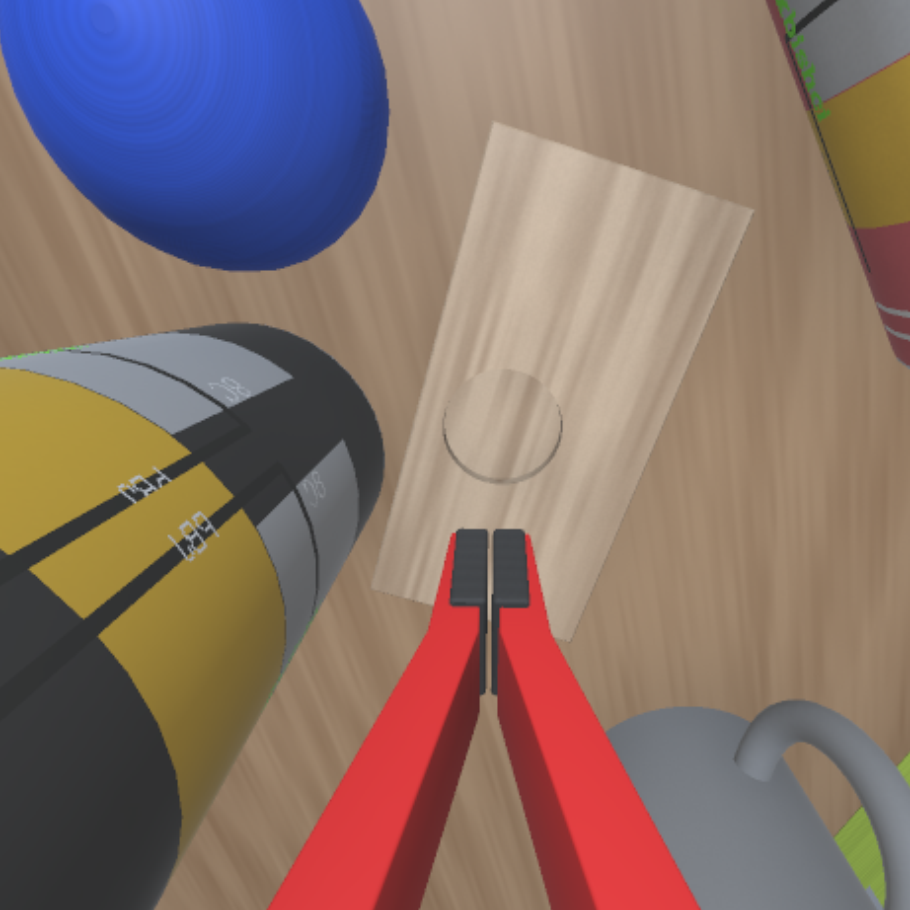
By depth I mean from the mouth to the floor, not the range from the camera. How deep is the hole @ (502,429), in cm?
0.4 cm
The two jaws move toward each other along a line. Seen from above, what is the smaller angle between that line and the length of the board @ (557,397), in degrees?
74 deg
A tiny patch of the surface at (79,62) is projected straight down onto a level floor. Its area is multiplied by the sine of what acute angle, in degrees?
80 deg
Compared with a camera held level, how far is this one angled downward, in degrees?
71 deg
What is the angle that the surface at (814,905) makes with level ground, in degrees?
89 deg
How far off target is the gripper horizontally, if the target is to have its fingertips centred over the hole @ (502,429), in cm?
2.3 cm
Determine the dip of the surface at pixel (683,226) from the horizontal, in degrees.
0 deg
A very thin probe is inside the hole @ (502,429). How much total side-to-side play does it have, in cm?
3.0 cm
